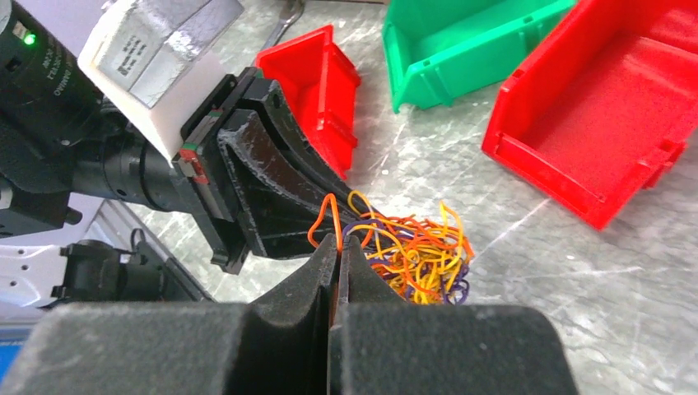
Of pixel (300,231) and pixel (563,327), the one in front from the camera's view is pixel (300,231).
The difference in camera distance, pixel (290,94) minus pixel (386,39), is 0.085 m.
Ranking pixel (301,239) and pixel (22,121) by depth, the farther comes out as pixel (301,239).
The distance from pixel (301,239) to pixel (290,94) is 0.329 m.
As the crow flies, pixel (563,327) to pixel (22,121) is 0.368 m.
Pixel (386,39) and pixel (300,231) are 0.298 m apart.
